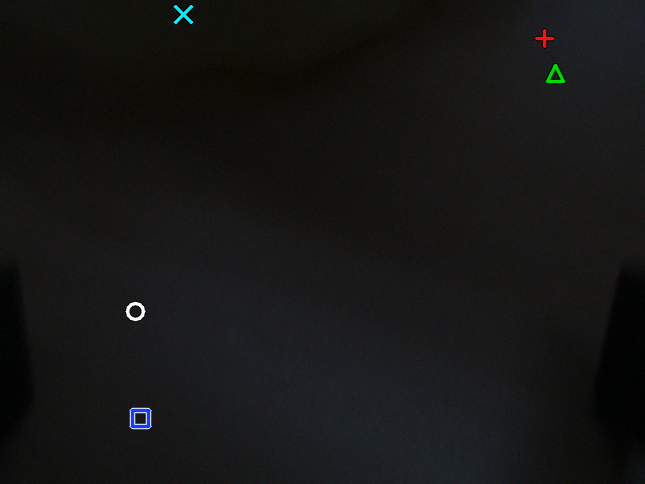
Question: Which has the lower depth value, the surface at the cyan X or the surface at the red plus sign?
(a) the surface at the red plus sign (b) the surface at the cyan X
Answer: b

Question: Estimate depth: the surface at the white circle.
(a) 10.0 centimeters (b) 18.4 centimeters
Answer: a

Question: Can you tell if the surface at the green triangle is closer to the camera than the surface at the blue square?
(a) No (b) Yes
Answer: a

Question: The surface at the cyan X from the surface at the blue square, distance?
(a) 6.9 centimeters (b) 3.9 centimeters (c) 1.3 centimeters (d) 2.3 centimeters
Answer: a

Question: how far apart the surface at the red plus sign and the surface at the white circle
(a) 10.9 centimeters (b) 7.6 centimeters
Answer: a

